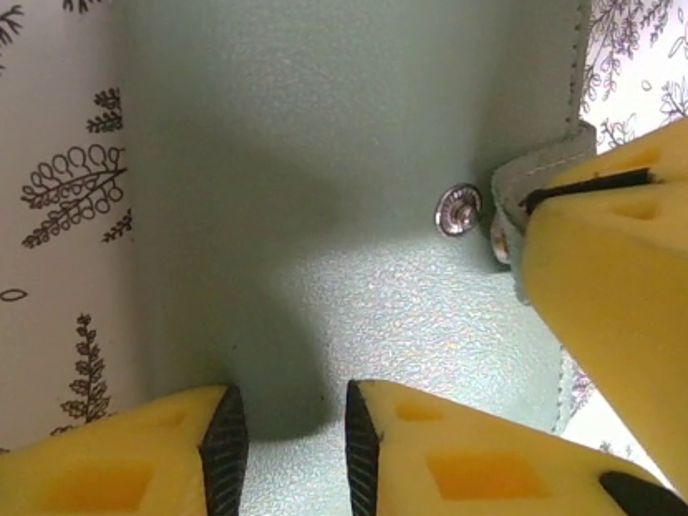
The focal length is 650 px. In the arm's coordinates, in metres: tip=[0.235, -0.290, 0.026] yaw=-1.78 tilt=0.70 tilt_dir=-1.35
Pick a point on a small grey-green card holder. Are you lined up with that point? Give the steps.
Small grey-green card holder: pixel (350, 5)
Where the gripper would land if lowered vertically: (286, 406)
Offset right in the picture ≈ 0.004 m
Offset up in the picture ≈ 0.056 m
Picture right, in the arm's axes = (cos(yaw), sin(yaw)) = (cos(-1.78), sin(-1.78)) = (-0.208, -0.978)
Picture up, in the arm's axes = (-sin(yaw), cos(yaw)) = (0.978, -0.208)
Move = offset right × picture right + offset up × picture up = 0.004 × (-0.208, -0.978) + 0.056 × (0.978, -0.208) = (0.054, -0.016) m
Target = tip + move = (0.235, -0.290) + (0.054, -0.016) = (0.289, -0.306) m
Distance to move = √(0.054² + (-0.016)²) = 0.056 m
Lined up (within 0.02 m)? 0.056 ≥ 0.02, so no
